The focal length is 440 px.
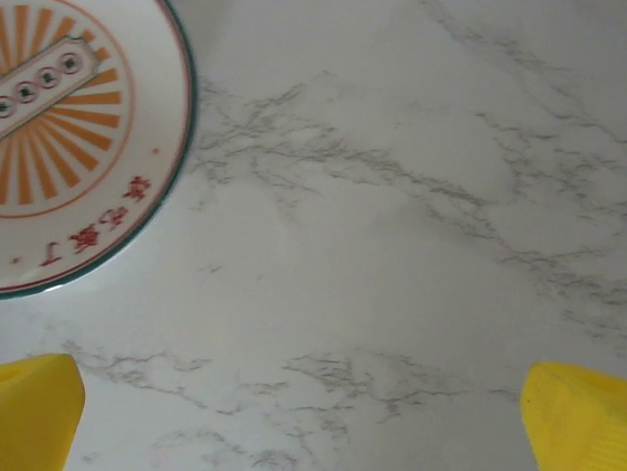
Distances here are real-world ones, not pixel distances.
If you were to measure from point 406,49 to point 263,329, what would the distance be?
184mm

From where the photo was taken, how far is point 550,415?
3.37 inches

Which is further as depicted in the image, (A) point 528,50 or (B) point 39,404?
(A) point 528,50

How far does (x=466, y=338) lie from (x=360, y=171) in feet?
0.369

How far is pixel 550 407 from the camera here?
0.281ft

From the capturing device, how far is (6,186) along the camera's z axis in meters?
0.226

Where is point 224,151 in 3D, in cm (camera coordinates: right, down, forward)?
(-5.1, -4.8, 24.9)

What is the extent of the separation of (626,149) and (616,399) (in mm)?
252

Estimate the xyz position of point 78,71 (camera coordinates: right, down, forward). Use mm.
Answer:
(-129, -90, 236)

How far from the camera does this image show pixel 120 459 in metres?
0.227

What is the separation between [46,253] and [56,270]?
1.3cm

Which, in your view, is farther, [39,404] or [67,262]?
[67,262]

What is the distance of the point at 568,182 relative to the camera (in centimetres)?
26.4

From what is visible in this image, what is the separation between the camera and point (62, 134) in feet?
0.761

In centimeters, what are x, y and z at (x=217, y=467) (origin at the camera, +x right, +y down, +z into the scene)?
(-5.2, 12.5, 23.0)

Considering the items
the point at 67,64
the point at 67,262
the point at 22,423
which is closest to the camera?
the point at 22,423

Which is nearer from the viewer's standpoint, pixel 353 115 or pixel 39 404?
pixel 39 404

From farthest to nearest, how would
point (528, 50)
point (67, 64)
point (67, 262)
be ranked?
point (528, 50)
point (67, 64)
point (67, 262)

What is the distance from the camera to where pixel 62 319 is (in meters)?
0.231

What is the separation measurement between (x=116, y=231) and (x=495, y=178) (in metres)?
0.212

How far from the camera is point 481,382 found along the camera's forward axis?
247 mm

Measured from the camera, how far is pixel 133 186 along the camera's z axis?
8.78 inches

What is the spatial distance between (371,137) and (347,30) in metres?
0.066
